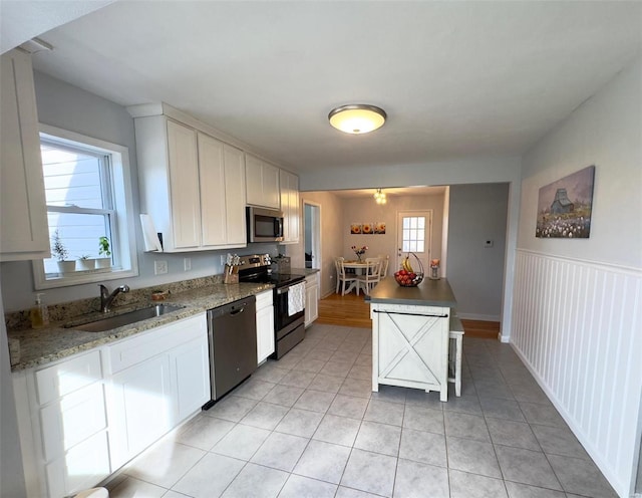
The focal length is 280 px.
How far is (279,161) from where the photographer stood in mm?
3771

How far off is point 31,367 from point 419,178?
4.03 m

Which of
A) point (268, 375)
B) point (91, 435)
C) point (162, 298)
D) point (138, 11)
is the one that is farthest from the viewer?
point (268, 375)

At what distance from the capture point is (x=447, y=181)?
12.4ft

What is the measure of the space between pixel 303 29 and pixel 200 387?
7.77 feet

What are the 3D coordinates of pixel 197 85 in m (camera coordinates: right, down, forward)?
(-0.80, -1.06, 1.83)

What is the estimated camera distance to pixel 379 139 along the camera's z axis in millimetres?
2855

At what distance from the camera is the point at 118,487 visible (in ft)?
5.20

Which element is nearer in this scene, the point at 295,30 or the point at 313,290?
the point at 295,30

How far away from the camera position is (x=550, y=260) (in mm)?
2484

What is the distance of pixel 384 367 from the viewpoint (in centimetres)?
250

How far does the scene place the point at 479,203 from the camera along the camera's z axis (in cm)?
470

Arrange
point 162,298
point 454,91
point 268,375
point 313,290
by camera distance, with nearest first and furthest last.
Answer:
point 454,91, point 162,298, point 268,375, point 313,290

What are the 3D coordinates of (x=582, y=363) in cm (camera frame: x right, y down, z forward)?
(179, 79, 192)

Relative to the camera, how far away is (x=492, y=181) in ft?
11.9

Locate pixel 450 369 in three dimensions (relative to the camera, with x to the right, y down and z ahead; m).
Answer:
(1.31, 1.22, 2.84)

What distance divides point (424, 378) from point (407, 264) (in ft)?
3.61

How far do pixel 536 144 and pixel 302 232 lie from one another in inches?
129

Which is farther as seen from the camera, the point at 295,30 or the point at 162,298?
the point at 162,298

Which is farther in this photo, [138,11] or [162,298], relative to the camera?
[162,298]

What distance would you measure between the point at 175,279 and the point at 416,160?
3186mm

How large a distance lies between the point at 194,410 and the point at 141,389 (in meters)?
0.54

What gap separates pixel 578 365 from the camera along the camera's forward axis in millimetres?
1974
